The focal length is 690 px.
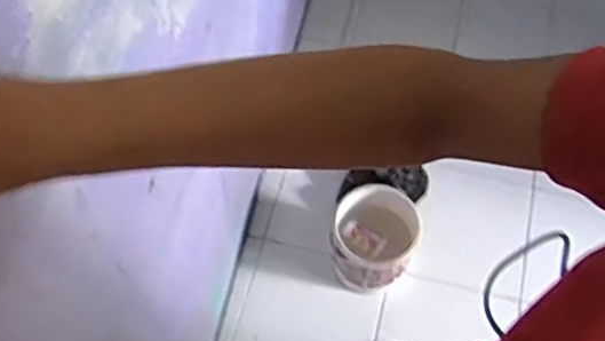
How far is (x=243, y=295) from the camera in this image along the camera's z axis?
5.146 feet

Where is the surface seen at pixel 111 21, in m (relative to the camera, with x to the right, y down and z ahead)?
(-0.171, -0.133, 0.629)

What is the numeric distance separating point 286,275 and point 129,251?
0.403 meters

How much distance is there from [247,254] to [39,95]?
1.244m

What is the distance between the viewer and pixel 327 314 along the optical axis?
159.3cm

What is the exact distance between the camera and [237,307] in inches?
61.46

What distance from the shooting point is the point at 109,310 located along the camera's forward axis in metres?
0.764

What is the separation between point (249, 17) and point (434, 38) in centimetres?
75.4

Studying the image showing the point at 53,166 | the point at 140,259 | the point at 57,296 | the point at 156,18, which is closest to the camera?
the point at 53,166

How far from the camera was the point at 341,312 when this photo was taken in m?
1.598

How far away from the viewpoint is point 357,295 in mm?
1598

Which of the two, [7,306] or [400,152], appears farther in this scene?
[7,306]

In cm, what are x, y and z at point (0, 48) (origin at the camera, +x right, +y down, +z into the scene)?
(-19.6, -7.9, 45.8)

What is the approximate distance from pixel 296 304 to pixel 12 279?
3.588ft

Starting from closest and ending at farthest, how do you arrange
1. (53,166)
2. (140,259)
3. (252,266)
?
(53,166) < (140,259) < (252,266)

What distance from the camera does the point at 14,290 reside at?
54.3 cm

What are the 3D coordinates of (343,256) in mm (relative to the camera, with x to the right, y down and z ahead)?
(88, 184, 1466)

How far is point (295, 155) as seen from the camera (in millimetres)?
386

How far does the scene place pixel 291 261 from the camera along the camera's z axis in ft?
5.220

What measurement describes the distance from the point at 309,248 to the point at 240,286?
0.590 feet

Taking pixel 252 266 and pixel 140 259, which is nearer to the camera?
pixel 140 259

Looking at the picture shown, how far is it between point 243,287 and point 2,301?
41.17 inches

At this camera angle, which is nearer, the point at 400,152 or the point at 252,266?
the point at 400,152
